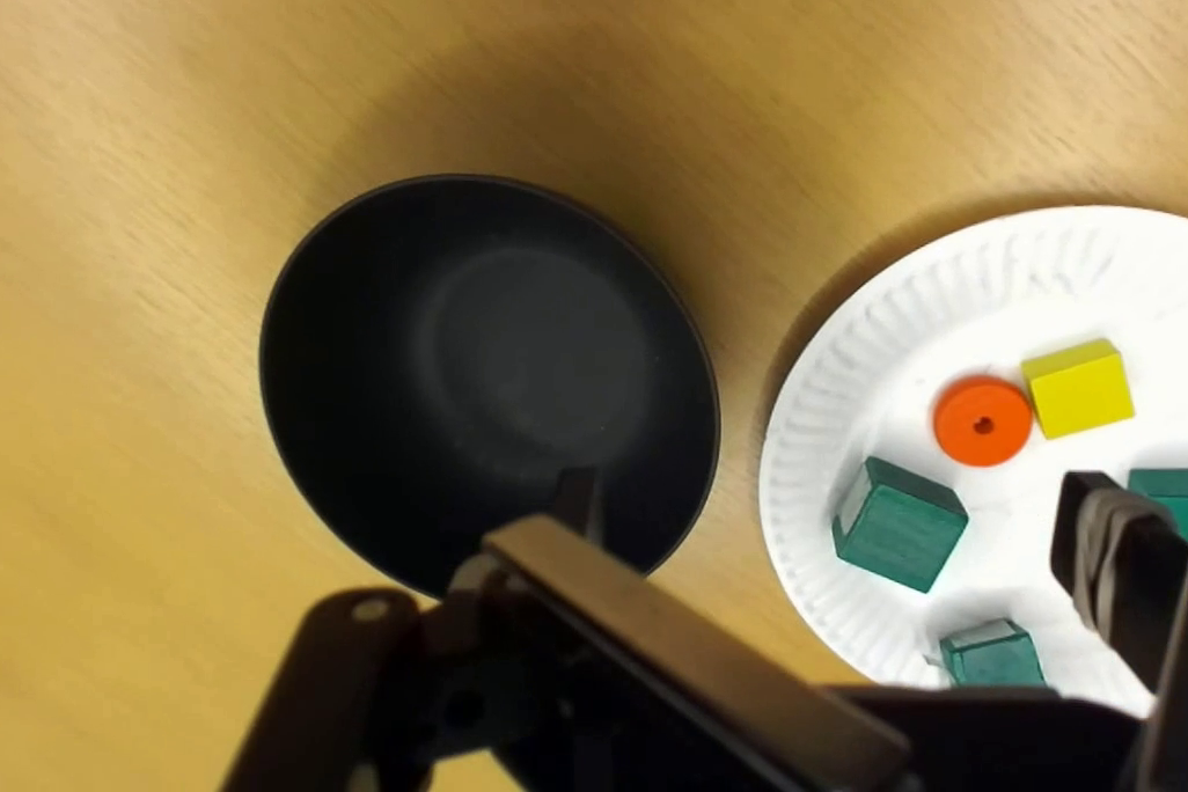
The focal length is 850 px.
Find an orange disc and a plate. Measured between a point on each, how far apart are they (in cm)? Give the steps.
Orange disc: pixel (983, 413), depth ~ 33.5 cm
Plate: pixel (1055, 278), depth ~ 31.7 cm
Offset across the image ~ 5.5 cm
Depth offset = 33.5 - 31.7 = 1.8 cm
Total distance = sqrt(offset across the image**2 + depth offset**2) = sqrt(5.5**2 + 1.8**2) = 5.8 cm
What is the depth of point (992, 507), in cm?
35.7
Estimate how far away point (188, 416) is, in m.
0.409
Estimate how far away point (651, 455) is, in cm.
35.4
